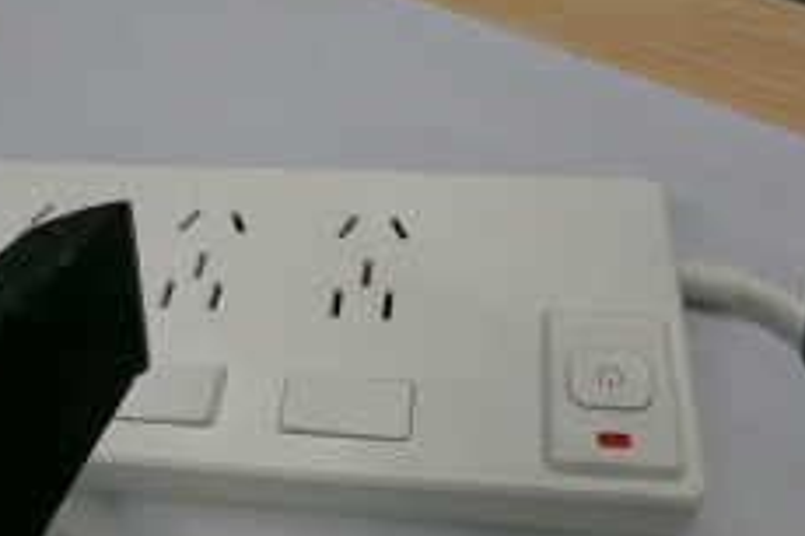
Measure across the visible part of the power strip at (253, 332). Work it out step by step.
Actual span ≈ 8.7 cm
Edges: (241, 503), (266, 171)
Span in pixels = sqrt((266 - 241)^2 + (503 - 171)^2) = 333 px
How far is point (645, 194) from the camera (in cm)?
20.1
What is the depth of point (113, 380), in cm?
8.5
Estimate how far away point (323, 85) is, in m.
0.274
